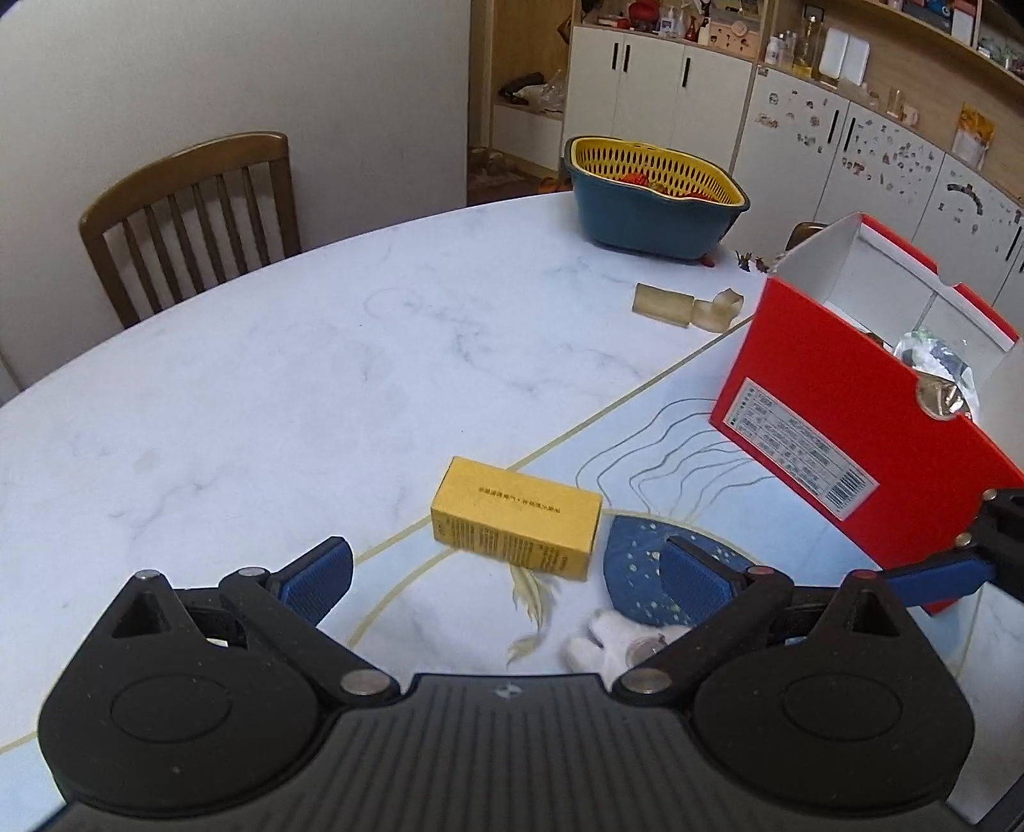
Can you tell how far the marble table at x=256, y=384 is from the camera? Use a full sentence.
The estimated depth of the marble table at x=256, y=384 from the camera is 28.6 cm.
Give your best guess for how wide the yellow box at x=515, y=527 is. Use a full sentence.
The span of the yellow box at x=515, y=527 from edge to edge is 4.1 cm.
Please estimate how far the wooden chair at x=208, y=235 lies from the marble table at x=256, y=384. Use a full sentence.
Measured point to point, the wooden chair at x=208, y=235 and the marble table at x=256, y=384 are 78.2 cm apart.
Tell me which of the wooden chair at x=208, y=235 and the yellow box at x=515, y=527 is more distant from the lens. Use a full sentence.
In this photo, of the wooden chair at x=208, y=235 and the yellow box at x=515, y=527, the more distant one is the wooden chair.
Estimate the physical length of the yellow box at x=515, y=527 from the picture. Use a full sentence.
End to end, the yellow box at x=515, y=527 spans about 7.0 cm.
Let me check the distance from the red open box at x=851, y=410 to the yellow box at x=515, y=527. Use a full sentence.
Taking depth into account, the red open box at x=851, y=410 and the yellow box at x=515, y=527 are 18.1 cm apart.
